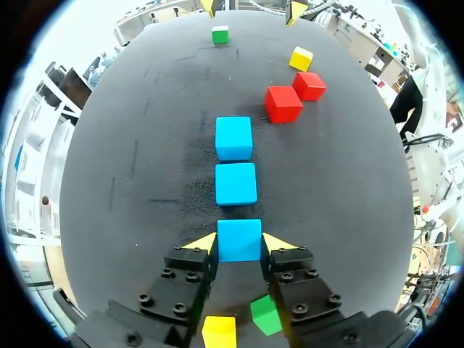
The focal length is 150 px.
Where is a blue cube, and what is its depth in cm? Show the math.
Position in the image: (234, 141)
Edge pixels: (215, 138), (251, 138)
Size in pixels = 251 − 215 = 36 px
Actual size ≈ 3.0 cm
Distance = focal length × actual size / size in pixels = 150 × 3.0 / 36 = 12.5 cm
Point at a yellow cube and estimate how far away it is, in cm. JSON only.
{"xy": [301, 57], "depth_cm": 16.8}
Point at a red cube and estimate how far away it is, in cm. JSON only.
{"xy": [283, 104], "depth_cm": 13.6}
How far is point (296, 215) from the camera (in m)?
0.140
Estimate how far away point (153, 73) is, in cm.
18.7
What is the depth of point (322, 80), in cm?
19.0
